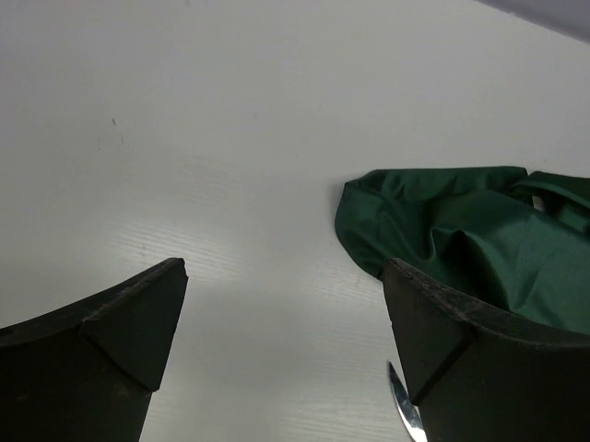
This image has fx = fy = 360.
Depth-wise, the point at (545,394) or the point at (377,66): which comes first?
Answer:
The point at (545,394), it seems.
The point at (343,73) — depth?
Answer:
Roughly 16in.
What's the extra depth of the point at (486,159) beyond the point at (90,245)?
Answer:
It's 4in farther away.
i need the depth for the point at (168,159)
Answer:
Around 14in.
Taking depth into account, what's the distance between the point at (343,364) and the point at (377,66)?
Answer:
My estimate is 13in.
